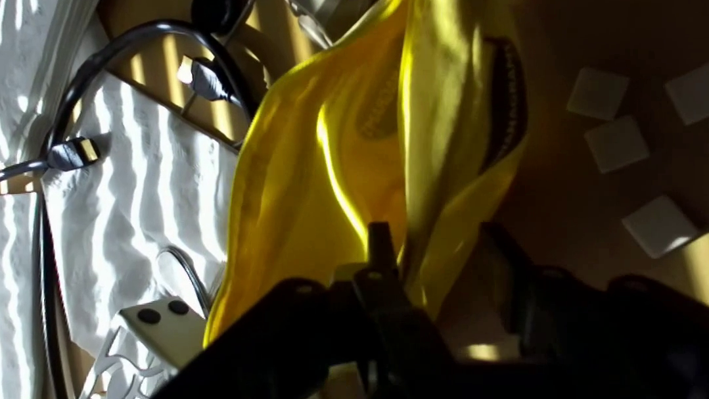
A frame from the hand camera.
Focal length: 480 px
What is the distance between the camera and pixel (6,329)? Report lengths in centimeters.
33.8 centimeters
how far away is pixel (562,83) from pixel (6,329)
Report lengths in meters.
0.385 meters
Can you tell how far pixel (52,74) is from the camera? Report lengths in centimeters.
32.4 centimeters
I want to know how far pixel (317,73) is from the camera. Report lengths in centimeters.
18.1 centimeters
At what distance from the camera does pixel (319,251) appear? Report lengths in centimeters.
18.2 centimeters
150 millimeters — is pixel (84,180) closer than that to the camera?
No
